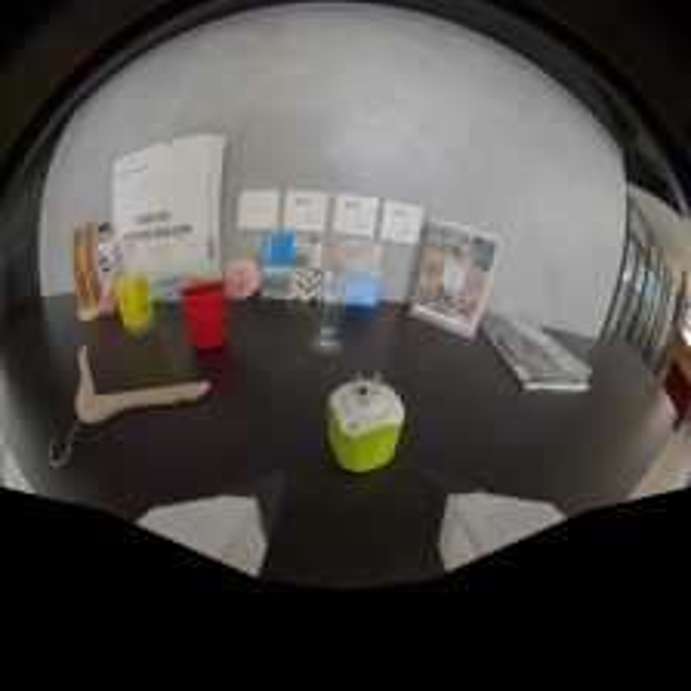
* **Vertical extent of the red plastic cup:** 0.091 m.
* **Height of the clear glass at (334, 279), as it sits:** 0.124 m.
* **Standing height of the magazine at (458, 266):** 0.200 m.
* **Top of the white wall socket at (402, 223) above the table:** 0.225 m.
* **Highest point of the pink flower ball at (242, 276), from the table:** 0.114 m.
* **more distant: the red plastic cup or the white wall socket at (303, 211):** The white wall socket.
